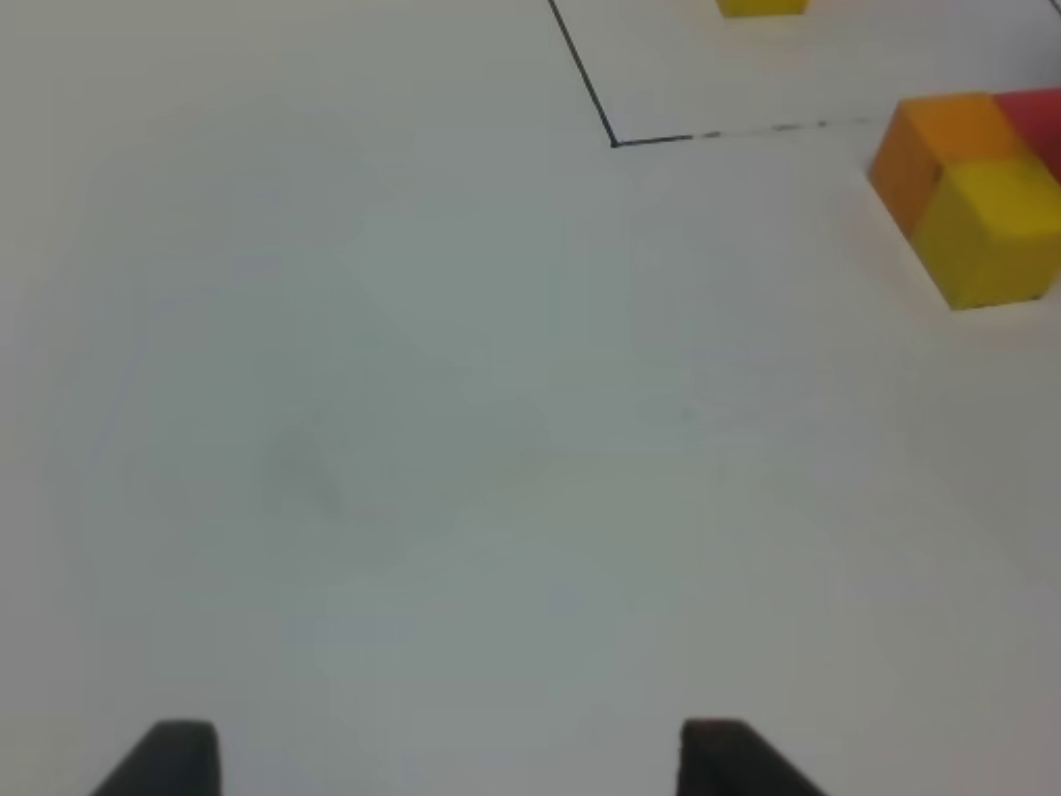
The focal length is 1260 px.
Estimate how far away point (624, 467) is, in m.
0.445
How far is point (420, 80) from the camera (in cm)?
57.1
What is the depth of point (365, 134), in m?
0.547
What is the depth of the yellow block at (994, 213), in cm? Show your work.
Real span ≈ 5.4 cm
Endpoints: (990, 163), (1002, 302)
Span in the image = √((1002 − 990)² + (302 − 163)²) = 140 px
Distance = focal length × real span / span in the image = 1260 × 5.4 / 140 = 48.6 cm
